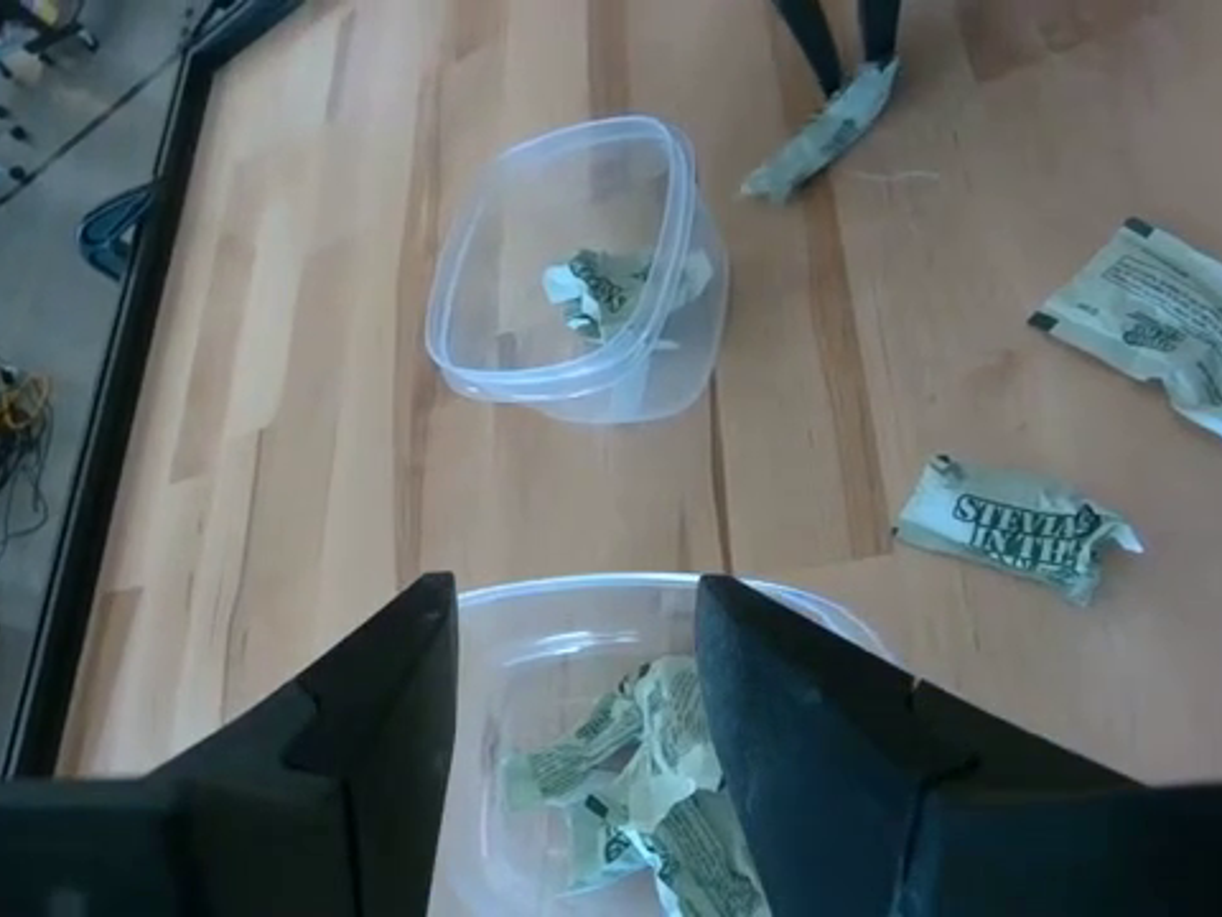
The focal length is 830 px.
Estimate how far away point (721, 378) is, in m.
0.257
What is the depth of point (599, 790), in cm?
21.3
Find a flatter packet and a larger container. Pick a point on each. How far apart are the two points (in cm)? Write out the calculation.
Flatter packet: at (1185, 322), depth ≈ 18.3 cm
Larger container: at (589, 189), depth ≈ 32.2 cm
Offset in the image plane ≈ 14.1 cm
Depth offset = 32.2 - 18.3 = 13.9 cm
Distance = √(offset in the image plane² + depth offset²) = √(14.1² + 13.9²) = 19.8 cm
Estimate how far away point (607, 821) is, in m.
0.213
